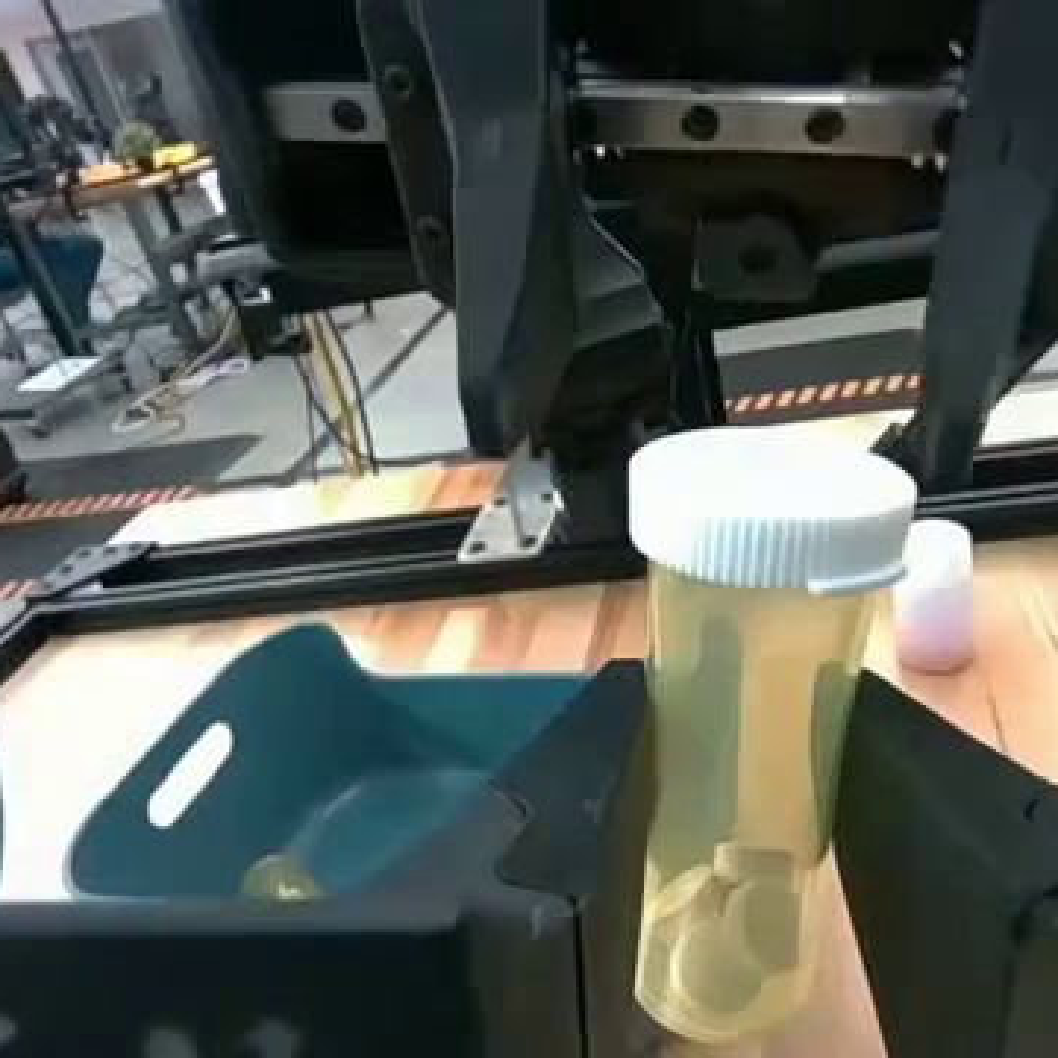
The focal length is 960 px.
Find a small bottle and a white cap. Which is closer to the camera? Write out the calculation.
Small bottle: pixel (933, 618), depth ≈ 39.7 cm
White cap: pixel (771, 509), depth ≈ 8.0 cm
Comparison: 8.0 < 39.7
Closer: white cap
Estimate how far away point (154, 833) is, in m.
0.325
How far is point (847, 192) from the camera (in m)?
0.161
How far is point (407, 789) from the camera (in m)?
0.399
